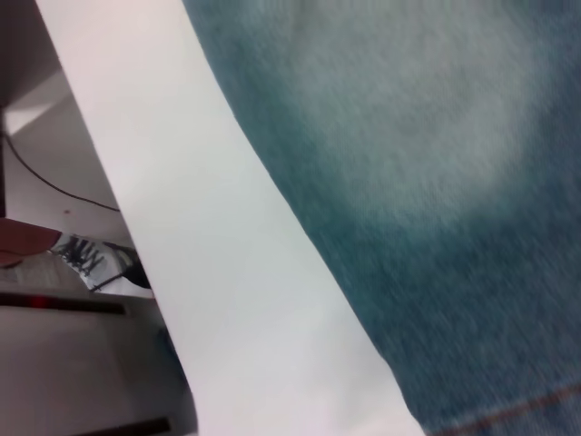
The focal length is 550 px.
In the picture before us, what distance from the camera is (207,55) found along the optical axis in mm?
270

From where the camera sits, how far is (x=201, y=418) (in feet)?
0.785

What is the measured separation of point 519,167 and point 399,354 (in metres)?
0.081

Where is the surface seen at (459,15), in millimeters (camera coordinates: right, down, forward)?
(66, -82, 223)

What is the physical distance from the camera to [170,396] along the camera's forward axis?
0.651 m

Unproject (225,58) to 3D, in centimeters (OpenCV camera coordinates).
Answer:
(-3.4, -7.7, 26.5)

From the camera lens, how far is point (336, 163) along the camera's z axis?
0.756 feet

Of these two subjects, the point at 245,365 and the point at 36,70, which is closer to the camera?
the point at 245,365

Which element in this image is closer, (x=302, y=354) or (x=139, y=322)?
(x=302, y=354)

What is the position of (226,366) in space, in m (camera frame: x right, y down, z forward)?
(-0.030, 0.064, 0.240)

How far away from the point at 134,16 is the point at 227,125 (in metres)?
0.093

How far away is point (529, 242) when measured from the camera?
0.195 meters

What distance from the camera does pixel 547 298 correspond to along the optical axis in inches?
7.47

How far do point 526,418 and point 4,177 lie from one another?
631 mm

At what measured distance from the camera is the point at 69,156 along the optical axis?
0.690 meters

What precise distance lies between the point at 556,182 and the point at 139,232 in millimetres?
187

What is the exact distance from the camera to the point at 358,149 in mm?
228

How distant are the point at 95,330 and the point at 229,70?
17.91 inches

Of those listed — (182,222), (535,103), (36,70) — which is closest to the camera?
(535,103)

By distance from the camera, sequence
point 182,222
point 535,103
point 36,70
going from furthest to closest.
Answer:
point 36,70, point 182,222, point 535,103

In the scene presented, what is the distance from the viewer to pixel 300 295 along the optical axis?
0.761 feet

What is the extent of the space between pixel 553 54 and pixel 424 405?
137mm

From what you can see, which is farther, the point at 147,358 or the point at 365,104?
the point at 147,358
